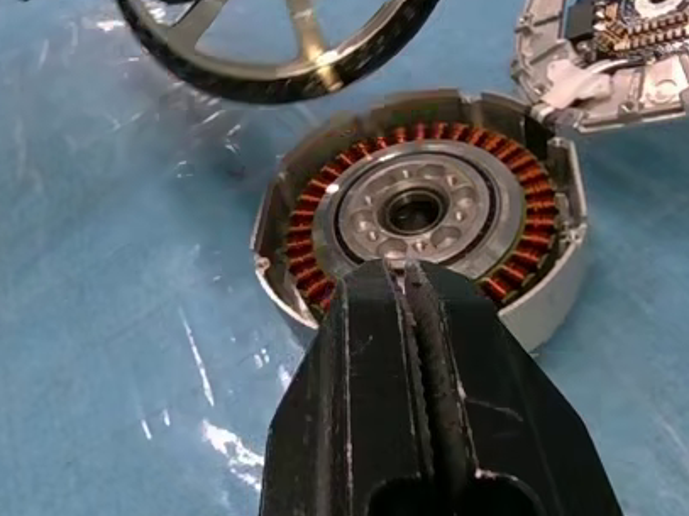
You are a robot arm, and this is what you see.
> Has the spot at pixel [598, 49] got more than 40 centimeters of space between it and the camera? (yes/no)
No
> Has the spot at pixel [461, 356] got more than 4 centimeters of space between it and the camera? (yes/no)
Yes
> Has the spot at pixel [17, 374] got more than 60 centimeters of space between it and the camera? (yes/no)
No
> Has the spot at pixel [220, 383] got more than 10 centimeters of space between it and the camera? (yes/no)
Yes
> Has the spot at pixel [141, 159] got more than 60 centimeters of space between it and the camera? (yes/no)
No
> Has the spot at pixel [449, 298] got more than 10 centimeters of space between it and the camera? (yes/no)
No
